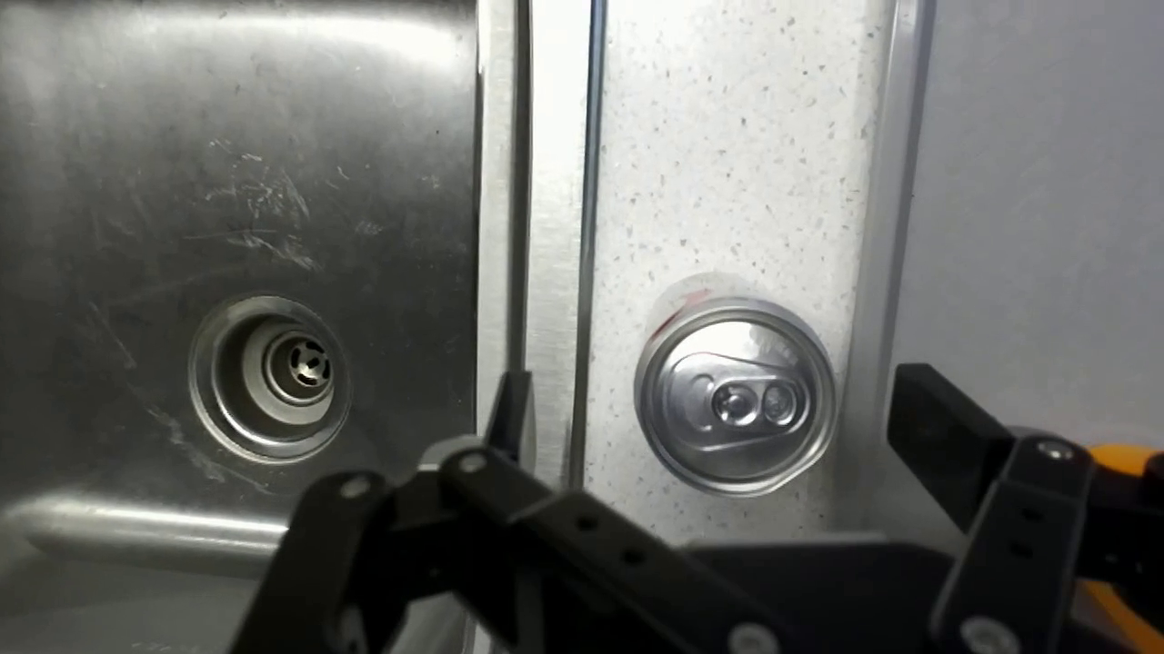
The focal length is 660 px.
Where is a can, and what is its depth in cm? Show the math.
Pixel: (733, 373)
Opposite edges: (638, 364), (837, 413)
Size in pixels = sqrt((837 - 638)**2 + (413 - 364)**2) = 205 px
Real size ~ 5.6 cm
Depth = focal length * real size / size in pixels = 660 * 5.6 / 205 = 18.0 cm
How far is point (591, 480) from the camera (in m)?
0.299
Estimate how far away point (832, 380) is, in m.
0.183
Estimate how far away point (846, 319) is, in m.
0.277
